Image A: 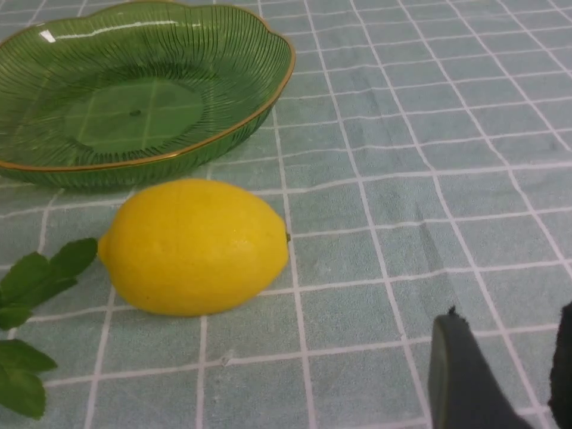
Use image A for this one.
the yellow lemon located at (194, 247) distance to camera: 0.235 m
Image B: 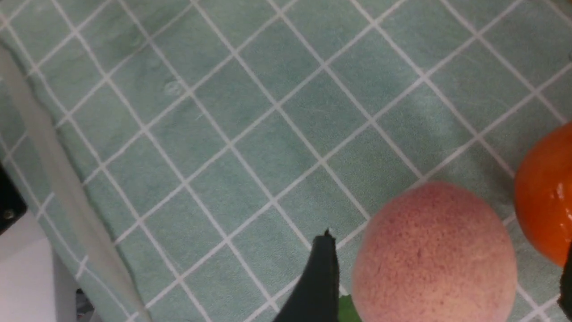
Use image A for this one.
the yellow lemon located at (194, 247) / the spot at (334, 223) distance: 0.105 m
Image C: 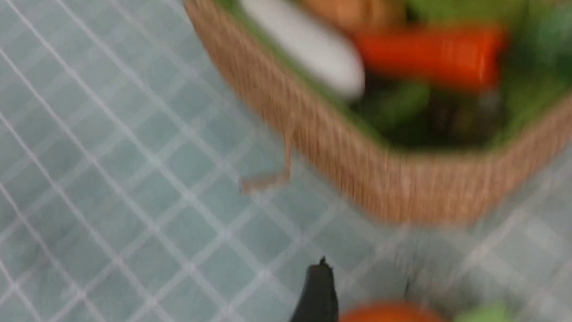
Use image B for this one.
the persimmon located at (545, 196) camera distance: 0.192 m
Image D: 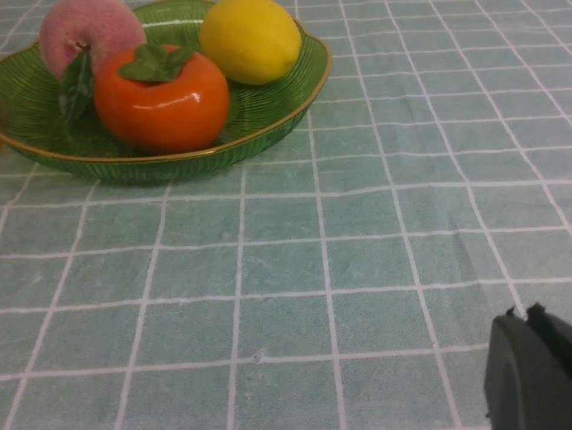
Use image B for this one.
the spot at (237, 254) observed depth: 0.270 m
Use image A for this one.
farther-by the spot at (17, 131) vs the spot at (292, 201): 0.077 m
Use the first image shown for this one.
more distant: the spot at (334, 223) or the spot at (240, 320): the spot at (334, 223)
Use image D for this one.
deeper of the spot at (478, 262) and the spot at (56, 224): the spot at (56, 224)
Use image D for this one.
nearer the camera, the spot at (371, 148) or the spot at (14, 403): the spot at (14, 403)
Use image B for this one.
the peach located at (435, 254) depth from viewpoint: 0.179 m
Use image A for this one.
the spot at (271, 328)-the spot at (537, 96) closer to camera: the spot at (271, 328)
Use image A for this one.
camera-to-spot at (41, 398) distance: 0.234 m
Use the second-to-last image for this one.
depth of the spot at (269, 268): 0.378 m
